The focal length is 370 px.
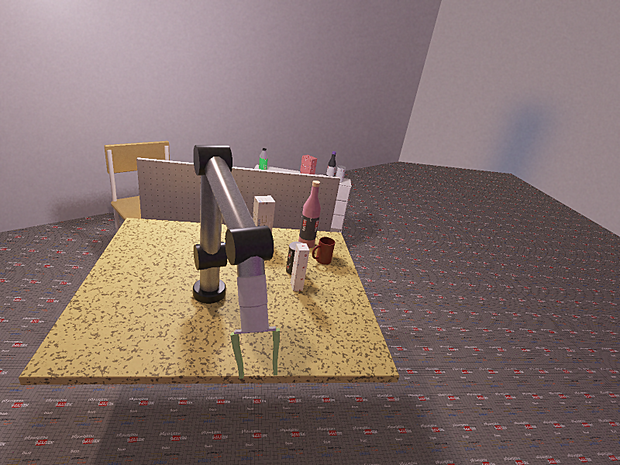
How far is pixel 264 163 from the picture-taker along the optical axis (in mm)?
2888

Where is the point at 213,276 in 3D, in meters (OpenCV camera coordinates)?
(-0.316, 0.143, 1.201)

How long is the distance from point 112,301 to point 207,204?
1.501 ft

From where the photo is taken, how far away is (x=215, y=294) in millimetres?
1218

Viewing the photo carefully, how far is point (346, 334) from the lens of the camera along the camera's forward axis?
1193 mm

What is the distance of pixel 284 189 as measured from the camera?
1935mm

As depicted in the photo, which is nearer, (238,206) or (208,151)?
(238,206)

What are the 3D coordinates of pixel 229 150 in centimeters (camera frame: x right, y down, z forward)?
(-22.6, -22.8, 102.3)

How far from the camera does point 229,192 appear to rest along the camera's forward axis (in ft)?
2.997

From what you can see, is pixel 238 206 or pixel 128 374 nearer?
pixel 238 206

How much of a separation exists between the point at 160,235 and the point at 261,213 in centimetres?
44.3

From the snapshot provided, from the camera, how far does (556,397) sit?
2174 mm

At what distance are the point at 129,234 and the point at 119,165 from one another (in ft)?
3.857

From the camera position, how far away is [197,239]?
156.4cm

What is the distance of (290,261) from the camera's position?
1409 millimetres

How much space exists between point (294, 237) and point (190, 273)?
526 mm

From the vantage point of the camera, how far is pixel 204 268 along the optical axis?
117.1cm

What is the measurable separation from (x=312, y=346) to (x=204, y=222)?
49.9cm

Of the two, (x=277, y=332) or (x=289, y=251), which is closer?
(x=277, y=332)

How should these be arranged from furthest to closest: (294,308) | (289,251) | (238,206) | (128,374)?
(289,251) > (294,308) > (128,374) > (238,206)

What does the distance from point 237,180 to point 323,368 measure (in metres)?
1.129

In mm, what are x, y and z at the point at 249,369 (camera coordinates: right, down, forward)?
(-168, 379, 1017)

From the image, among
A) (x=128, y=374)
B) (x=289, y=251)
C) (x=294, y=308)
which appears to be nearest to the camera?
(x=128, y=374)
